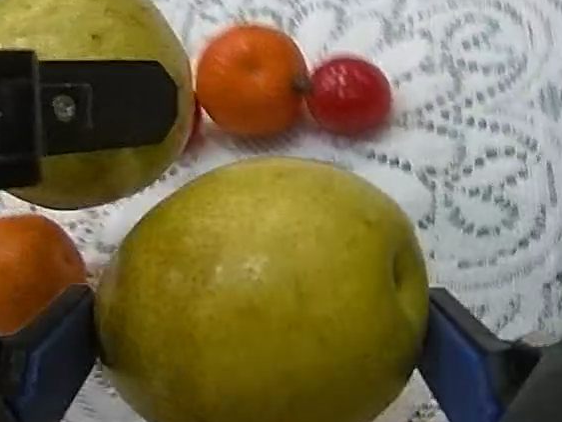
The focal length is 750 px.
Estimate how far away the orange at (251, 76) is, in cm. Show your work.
Real size ~ 4.3 cm
Endpoints: (248, 137), (255, 25)
Size in pixels = sqrt((255 - 248)**2 + (137 - 25)**2) = 112 px
Depth = focal length * real size / size in pixels = 750 * 4.3 / 112 = 28.8 cm
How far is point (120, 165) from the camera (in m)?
0.17
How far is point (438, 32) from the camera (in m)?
0.31
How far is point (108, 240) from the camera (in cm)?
29.0
